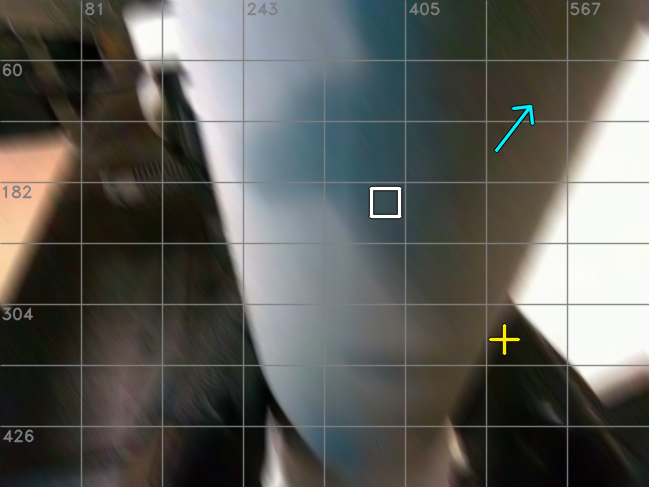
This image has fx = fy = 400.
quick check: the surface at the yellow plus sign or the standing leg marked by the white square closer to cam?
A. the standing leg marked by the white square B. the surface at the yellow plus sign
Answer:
A.
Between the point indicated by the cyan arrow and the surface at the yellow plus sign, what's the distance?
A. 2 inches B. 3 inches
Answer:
A.
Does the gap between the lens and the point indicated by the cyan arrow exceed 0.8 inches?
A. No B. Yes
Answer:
B.
